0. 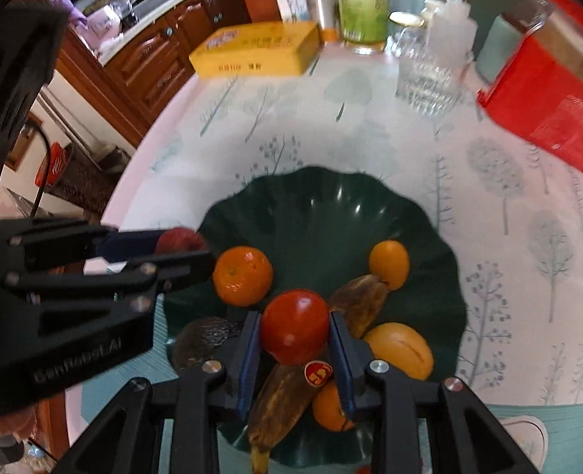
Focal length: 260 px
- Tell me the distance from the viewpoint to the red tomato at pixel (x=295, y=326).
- ~0.104 metres
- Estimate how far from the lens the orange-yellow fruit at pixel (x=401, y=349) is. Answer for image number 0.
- ~0.127 metres
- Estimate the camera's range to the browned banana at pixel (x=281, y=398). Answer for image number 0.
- ~0.140 metres
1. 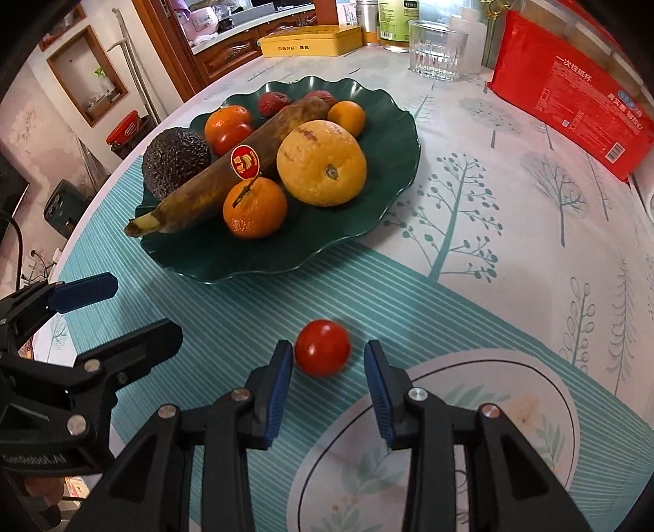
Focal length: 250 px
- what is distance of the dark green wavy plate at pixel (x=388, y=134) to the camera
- ~0.167 metres
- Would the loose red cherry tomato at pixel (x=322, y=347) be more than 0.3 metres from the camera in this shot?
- no
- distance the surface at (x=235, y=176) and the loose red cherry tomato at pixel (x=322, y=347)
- ~0.118 metres
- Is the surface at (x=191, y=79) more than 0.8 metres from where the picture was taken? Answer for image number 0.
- no
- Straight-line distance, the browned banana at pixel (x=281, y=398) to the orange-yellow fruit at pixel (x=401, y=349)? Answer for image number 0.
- ~0.082 metres
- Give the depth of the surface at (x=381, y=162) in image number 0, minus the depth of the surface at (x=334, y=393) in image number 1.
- 0.109 metres
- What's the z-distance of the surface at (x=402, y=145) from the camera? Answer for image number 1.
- ~0.153 metres
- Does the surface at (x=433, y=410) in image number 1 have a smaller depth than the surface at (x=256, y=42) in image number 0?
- yes
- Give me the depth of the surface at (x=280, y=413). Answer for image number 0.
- ~0.135 metres
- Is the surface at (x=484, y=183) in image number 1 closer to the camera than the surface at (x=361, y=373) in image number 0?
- no
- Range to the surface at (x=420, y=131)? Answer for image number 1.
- ~0.188 metres
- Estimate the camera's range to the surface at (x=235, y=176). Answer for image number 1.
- ~0.144 metres
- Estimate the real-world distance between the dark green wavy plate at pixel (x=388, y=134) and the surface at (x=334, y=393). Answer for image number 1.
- ~0.184 metres
